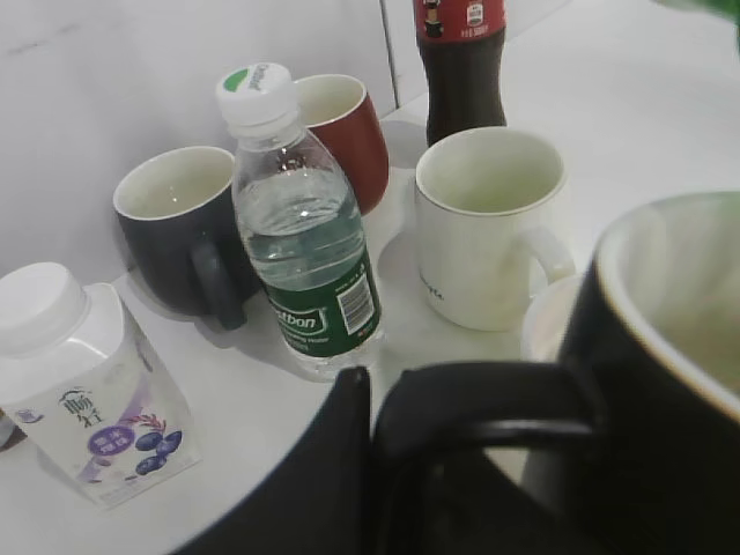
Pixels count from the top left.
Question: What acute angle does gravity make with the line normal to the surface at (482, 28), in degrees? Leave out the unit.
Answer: 87

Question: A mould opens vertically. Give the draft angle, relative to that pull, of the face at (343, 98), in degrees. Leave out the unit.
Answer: 33

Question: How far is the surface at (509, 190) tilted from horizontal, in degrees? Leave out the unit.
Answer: 79

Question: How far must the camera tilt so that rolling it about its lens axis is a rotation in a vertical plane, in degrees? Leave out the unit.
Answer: 44

